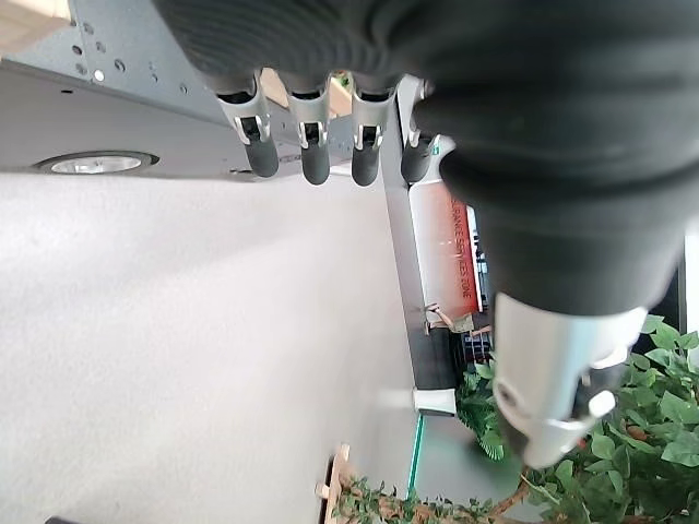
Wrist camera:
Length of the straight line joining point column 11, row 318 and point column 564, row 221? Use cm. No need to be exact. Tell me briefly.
Close to 62 centimeters.

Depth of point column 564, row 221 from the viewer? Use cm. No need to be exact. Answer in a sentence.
The depth is 8 centimeters.

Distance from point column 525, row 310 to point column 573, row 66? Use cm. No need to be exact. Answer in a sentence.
The distance is about 6 centimeters.

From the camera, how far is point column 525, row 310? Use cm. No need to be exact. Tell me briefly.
Around 10 centimeters.

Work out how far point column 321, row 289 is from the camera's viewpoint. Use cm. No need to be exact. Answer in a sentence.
It's roughly 113 centimeters from the lens.

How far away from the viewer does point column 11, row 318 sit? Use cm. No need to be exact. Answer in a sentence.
It's about 44 centimeters away.

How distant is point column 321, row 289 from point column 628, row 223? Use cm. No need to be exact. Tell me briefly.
Approximately 107 centimeters.

